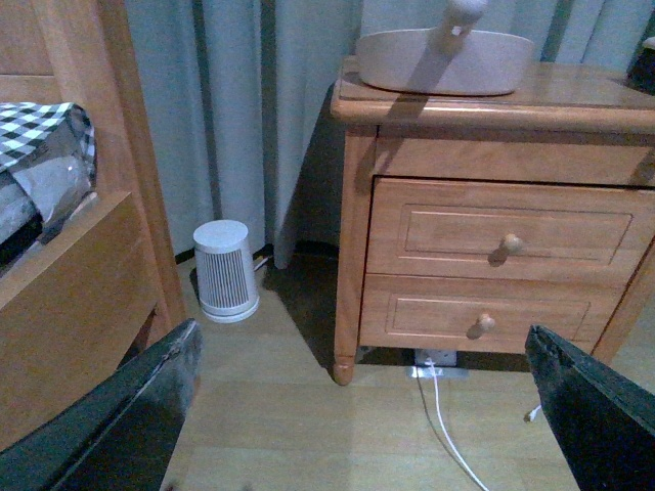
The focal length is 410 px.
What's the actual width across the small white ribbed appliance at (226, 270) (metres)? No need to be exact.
0.13 m
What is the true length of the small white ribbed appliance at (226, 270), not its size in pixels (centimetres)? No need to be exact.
22 cm
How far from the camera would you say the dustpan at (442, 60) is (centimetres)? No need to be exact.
43 cm
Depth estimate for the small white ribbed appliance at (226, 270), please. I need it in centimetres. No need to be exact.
83 cm
